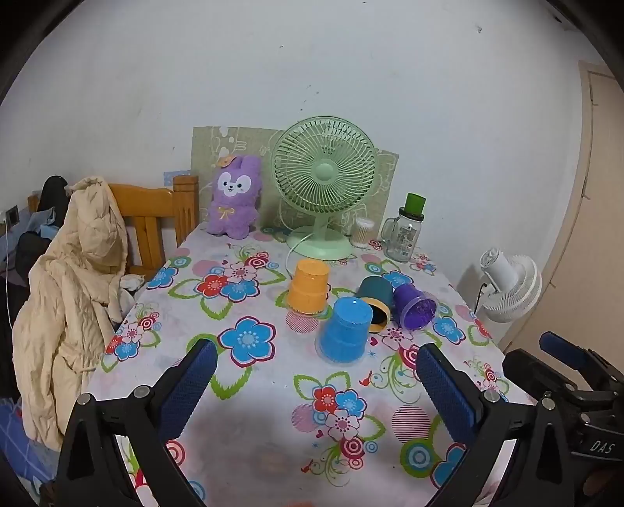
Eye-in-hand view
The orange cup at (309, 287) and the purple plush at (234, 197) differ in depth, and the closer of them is the orange cup.
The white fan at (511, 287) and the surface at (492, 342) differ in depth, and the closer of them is the surface at (492, 342).
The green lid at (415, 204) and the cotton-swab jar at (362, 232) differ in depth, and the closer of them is the green lid.
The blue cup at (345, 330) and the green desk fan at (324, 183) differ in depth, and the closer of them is the blue cup.
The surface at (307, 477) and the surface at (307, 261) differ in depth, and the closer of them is the surface at (307, 477).
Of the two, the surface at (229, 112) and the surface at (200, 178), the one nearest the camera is the surface at (229, 112).
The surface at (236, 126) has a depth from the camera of fifty-four centimetres.
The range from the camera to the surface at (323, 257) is fifty-eight centimetres.
